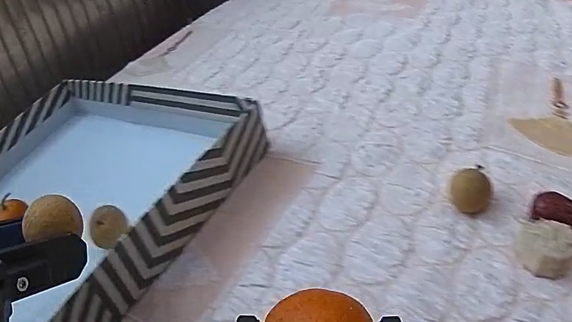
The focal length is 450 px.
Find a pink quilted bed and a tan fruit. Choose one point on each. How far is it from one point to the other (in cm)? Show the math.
Pink quilted bed: pixel (379, 77), depth ≈ 34.3 cm
Tan fruit: pixel (469, 189), depth ≈ 21.9 cm
Gap in the image plane ≈ 9.9 cm
Depth gap = 34.3 - 21.9 = 12.4 cm
Distance = sqrt(gap in the image plane^2 + depth gap^2) = sqrt(9.9^2 + 12.4^2) = 15.9 cm
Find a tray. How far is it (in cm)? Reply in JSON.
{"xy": [159, 239], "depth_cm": 21.8}
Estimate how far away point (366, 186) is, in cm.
25.4
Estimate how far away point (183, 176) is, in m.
0.223
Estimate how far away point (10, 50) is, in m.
0.436
